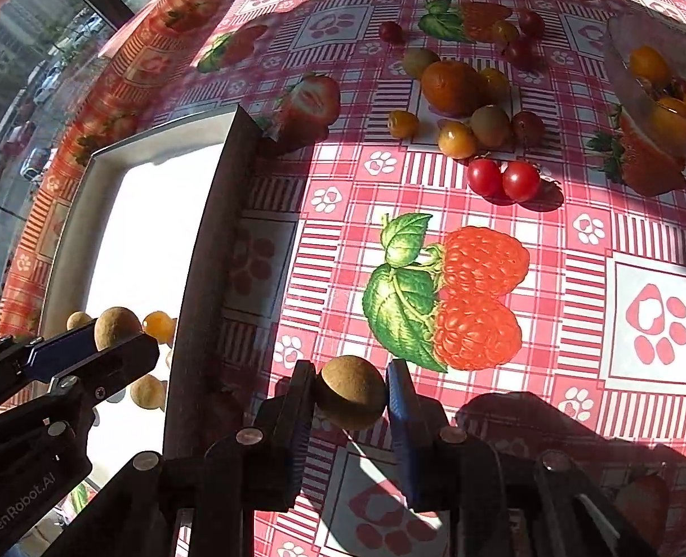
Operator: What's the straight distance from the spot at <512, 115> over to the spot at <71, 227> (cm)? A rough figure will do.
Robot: 40 centimetres
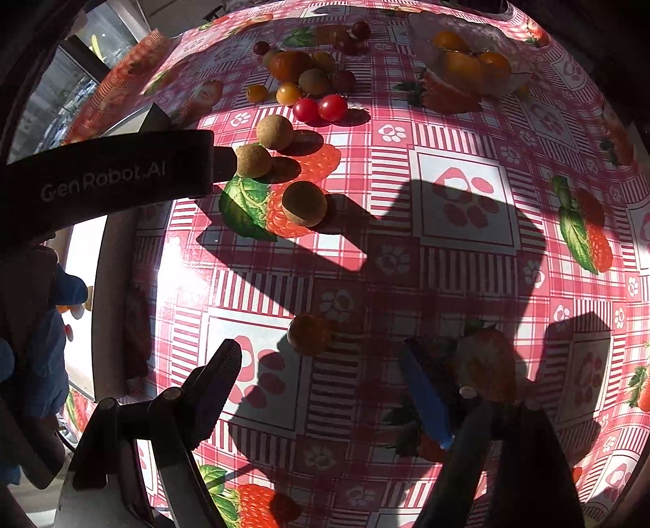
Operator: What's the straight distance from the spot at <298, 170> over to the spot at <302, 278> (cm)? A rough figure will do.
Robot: 7 centimetres
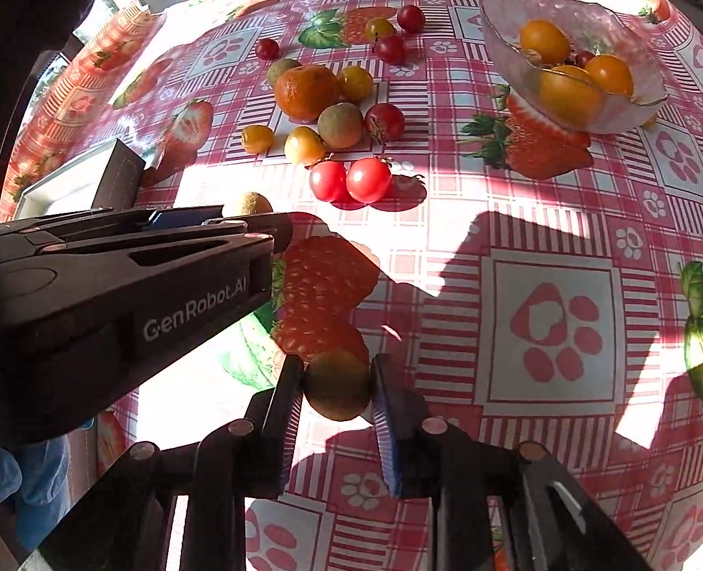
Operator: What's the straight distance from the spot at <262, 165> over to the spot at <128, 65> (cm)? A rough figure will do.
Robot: 38 centimetres
